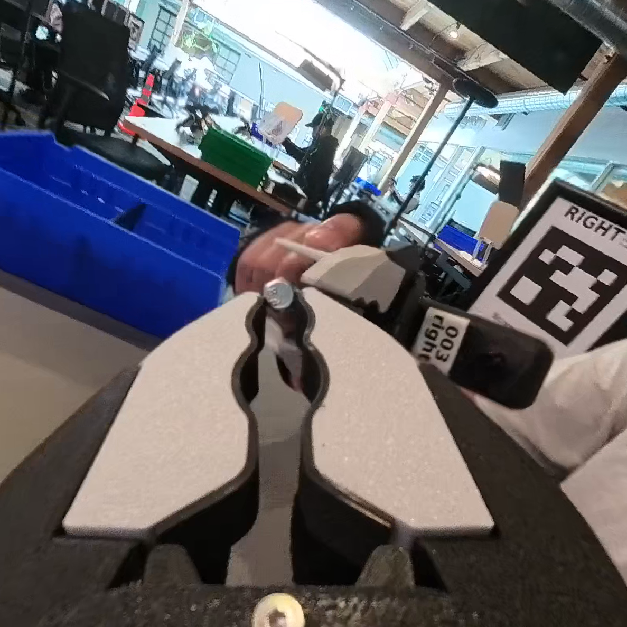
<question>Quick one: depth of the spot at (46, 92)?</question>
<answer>387.8 cm or so.</answer>
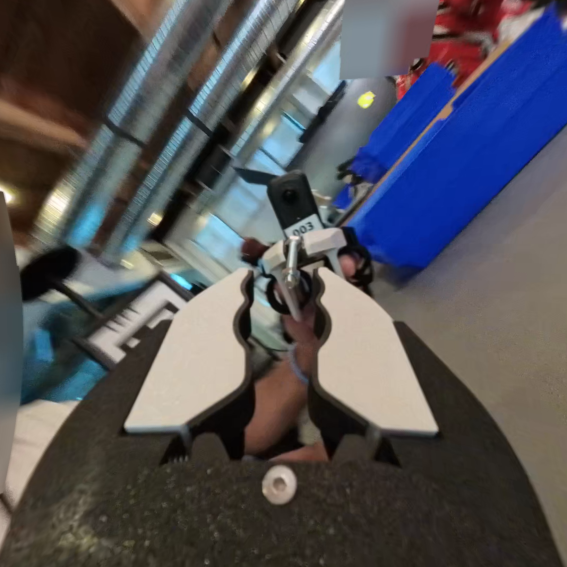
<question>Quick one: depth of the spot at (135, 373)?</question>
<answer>7.4 cm or so.</answer>
